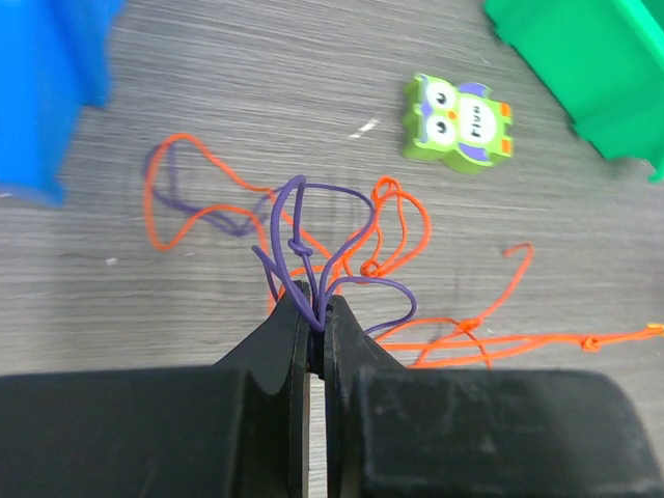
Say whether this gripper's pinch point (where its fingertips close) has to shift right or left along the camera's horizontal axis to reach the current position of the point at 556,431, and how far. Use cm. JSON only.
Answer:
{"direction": "right", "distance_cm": 2.1}

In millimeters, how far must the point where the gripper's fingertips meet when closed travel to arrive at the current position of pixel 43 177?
112

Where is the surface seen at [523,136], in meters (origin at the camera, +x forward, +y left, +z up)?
(0.313, -0.134, 0.079)

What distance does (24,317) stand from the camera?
7.85 inches

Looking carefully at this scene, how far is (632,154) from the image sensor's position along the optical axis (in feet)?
1.028

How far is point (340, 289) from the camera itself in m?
0.251

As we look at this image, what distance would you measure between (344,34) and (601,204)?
219 mm

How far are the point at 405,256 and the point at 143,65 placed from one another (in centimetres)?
17.9

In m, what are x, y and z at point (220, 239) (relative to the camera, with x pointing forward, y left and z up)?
(0.234, 0.058, 0.005)

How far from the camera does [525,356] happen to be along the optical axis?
0.930ft

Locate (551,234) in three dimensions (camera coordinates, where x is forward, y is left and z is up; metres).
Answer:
(0.307, -0.150, 0.010)

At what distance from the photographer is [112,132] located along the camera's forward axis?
225 mm

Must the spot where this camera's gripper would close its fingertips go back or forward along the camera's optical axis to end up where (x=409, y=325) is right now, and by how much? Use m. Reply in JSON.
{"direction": "forward", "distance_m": 0.112}

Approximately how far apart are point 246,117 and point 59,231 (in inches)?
4.39

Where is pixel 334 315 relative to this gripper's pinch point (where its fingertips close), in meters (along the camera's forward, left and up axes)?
(-0.031, -0.005, 0.001)

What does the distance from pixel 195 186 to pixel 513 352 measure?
0.704ft

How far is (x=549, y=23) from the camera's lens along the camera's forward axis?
0.947 feet

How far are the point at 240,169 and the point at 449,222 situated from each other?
0.132 m

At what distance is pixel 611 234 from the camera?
0.325 metres

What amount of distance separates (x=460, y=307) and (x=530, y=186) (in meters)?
0.104

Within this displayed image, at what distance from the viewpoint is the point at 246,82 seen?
0.253 meters

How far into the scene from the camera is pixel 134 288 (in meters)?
0.216

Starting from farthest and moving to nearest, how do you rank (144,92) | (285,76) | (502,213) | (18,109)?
(502,213) > (285,76) > (144,92) > (18,109)

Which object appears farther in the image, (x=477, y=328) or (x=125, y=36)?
(x=477, y=328)

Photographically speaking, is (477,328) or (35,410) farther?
(477,328)

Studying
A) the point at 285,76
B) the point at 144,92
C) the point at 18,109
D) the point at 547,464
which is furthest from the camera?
the point at 285,76

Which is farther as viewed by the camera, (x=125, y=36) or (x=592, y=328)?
(x=592, y=328)
